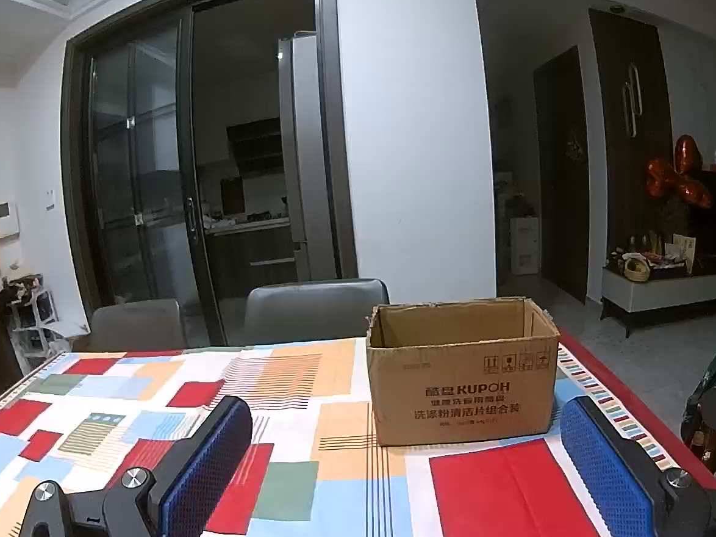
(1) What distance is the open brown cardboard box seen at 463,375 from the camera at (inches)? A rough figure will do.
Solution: 17 in
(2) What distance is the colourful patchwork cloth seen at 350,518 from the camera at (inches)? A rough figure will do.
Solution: 14 in
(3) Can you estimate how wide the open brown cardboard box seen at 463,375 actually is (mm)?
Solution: 231 mm
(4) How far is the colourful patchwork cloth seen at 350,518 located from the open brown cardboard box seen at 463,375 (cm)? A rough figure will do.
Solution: 21 cm
